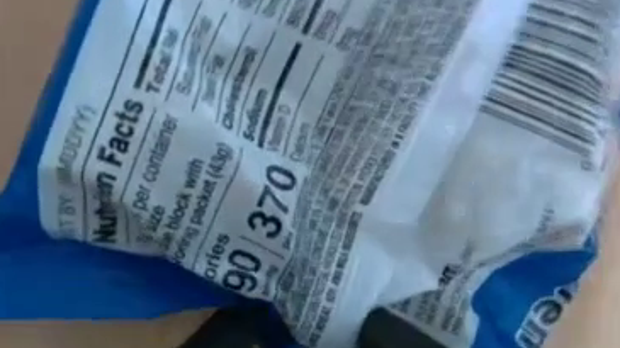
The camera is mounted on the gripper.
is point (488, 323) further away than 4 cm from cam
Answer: Yep.
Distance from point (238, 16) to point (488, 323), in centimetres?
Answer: Around 7.0 cm.
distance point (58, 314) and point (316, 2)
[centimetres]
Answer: Around 7.0 cm.
